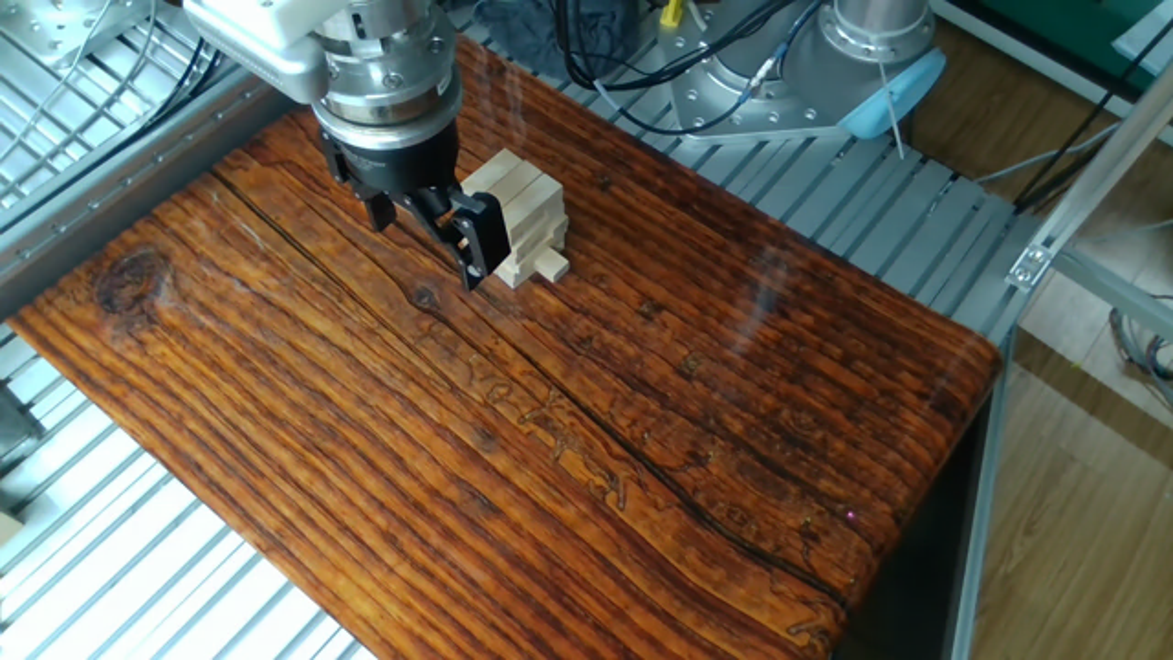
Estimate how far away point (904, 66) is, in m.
0.836
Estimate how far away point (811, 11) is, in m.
0.887
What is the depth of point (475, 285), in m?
0.618
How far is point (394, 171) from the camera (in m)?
0.515
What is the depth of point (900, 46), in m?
0.819
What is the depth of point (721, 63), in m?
1.001
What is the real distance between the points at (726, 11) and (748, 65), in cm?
6.5
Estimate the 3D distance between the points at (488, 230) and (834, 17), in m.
0.475
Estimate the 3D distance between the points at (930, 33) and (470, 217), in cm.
54.8
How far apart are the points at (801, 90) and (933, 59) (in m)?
0.137
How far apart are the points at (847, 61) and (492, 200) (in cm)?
47.1
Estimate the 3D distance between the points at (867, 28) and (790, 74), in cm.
12.5
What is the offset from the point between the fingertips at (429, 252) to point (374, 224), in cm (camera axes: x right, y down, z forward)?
-4.2, -2.1, -0.1
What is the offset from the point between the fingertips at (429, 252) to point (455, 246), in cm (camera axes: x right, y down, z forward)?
3.0, 0.2, -6.8
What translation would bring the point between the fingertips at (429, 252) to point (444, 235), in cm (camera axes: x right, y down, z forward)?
2.3, -0.4, -7.3
